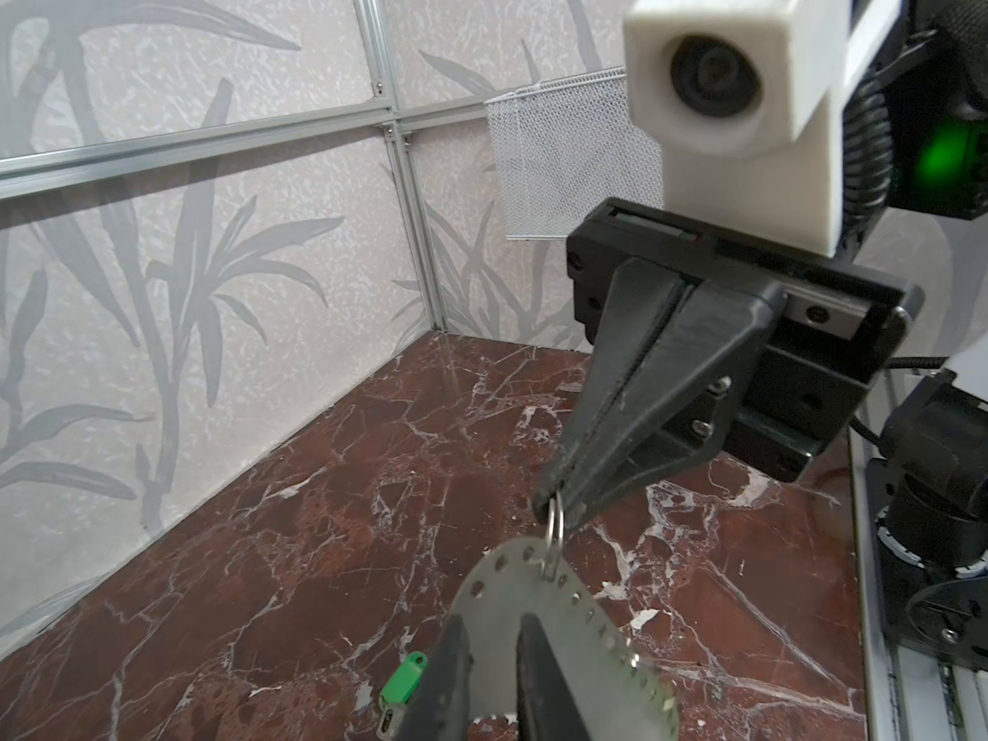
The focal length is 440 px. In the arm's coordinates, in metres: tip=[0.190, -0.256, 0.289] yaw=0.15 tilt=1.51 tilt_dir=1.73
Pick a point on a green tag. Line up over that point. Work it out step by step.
Green tag: pixel (396, 693)
Spot straight below the gripper: (488, 642)
Error right in the picture ≈ -0.116 m
Error up in the picture ≈ 0.138 m (measured parallel to the ground, though from here the point appears below the landing spot)
Picture right, in the arm's axes = (cos(yaw), sin(yaw)) = (cos(0.15), sin(0.15)) = (0.989, 0.149)
Picture up, in the arm's axes = (-sin(yaw), cos(yaw)) = (-0.149, 0.989)
Move = error right · picture right + error up · picture up = -0.116 · (0.989, 0.149) + 0.138 · (-0.149, 0.989) = (-0.135, 0.119) m
Target = tip + move = (0.190, -0.256) + (-0.135, 0.119) = (0.055, -0.137) m
Distance to move = √((-0.135)² + 0.119²) = 0.180 m
Already lined up (within 0.02 m)? 0.180 ≥ 0.02, so no
